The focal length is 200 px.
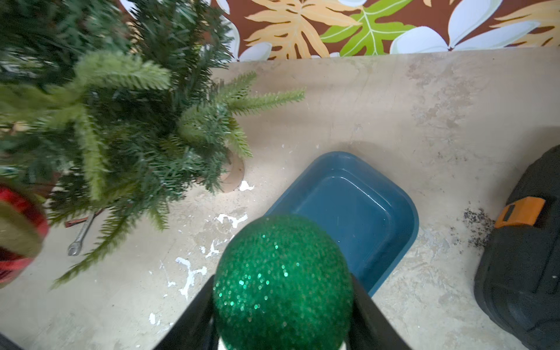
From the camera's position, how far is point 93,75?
0.129 metres

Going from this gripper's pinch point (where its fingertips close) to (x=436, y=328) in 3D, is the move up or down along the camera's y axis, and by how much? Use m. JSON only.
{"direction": "down", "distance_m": 0.140}

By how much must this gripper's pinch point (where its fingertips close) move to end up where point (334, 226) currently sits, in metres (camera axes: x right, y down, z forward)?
(0.092, 0.031, 0.235)

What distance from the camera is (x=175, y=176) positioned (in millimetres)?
195

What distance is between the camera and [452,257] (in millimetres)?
281

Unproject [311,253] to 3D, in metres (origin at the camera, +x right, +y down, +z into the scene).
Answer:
(0.011, 0.025, 0.068)

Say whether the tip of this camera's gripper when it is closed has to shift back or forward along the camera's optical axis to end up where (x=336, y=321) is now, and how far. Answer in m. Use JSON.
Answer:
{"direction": "back", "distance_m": 0.031}

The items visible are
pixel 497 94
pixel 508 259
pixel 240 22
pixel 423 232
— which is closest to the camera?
pixel 508 259

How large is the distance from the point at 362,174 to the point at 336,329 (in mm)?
278

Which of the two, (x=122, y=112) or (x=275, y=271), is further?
(x=122, y=112)

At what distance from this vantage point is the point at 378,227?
31.3 centimetres

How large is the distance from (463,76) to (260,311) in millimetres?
521

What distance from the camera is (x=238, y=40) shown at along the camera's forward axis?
1.650 ft

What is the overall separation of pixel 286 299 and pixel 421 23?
528 millimetres

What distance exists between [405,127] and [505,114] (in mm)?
152

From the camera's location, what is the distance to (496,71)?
1.189 feet

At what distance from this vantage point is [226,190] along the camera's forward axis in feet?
1.300

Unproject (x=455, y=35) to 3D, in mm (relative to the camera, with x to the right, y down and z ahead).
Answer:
(349, -257, 387)

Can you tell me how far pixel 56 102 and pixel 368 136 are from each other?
40.3cm

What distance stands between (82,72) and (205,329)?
167 millimetres

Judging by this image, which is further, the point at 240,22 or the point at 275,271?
the point at 240,22

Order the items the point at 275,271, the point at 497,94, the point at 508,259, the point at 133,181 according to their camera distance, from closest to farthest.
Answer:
the point at 275,271 < the point at 133,181 < the point at 508,259 < the point at 497,94

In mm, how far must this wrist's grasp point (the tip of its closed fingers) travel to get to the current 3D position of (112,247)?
157

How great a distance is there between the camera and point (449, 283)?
0.272m

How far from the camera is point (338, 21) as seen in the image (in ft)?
1.355

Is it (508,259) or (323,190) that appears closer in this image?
(508,259)

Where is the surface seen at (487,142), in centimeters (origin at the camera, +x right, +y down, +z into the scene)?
(34.5, -4.9, 32.3)
